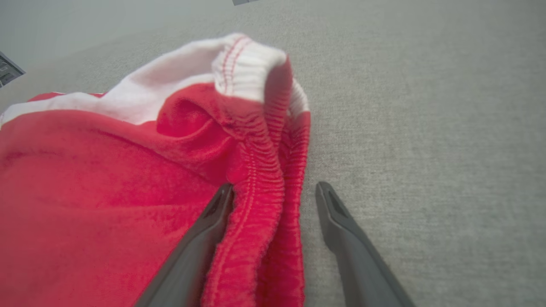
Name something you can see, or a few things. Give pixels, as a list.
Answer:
- gathered elastic waistband [260, 204]

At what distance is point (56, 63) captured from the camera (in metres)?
0.32

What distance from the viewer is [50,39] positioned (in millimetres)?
679

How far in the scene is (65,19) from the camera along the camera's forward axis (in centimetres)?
60.9

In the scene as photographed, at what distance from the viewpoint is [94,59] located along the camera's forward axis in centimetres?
27.5
